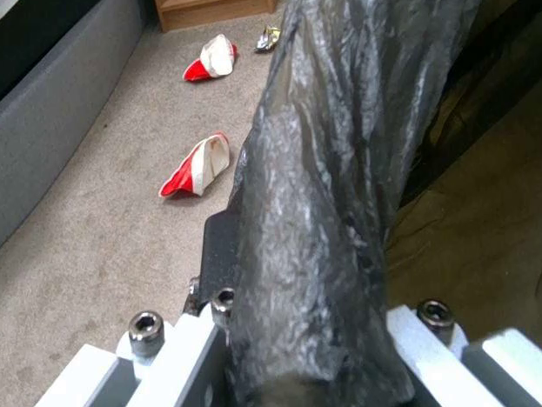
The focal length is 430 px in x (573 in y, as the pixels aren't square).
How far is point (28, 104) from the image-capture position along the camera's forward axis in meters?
0.763

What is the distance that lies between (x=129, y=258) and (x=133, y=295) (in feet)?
0.215

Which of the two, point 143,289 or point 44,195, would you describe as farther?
point 44,195

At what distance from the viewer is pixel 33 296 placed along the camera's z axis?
662mm

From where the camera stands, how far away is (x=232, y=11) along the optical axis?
1.235 meters

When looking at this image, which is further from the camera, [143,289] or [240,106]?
[240,106]

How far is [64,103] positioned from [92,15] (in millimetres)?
197

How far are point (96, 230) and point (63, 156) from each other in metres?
0.204

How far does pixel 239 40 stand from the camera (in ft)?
3.681

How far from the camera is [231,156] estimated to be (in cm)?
81.1

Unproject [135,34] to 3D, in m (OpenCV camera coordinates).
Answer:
(-0.381, -0.356, 1.145)

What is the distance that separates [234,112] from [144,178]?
21.7cm

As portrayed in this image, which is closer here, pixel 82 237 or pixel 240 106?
pixel 82 237

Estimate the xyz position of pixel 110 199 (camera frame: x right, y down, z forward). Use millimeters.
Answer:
(-303, -5, 782)

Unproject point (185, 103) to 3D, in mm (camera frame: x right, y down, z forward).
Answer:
(-196, -173, 956)

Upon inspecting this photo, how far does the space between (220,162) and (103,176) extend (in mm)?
253

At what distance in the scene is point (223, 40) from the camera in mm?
1037

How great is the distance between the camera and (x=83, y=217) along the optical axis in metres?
0.763

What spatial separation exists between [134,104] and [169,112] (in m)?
0.116

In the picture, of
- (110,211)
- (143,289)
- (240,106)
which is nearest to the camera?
(143,289)

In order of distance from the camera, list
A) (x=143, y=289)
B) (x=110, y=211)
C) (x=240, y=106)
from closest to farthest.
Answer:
(x=143, y=289) → (x=110, y=211) → (x=240, y=106)

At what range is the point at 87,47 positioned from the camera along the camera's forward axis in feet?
2.987

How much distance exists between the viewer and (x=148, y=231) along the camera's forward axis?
2.318 ft
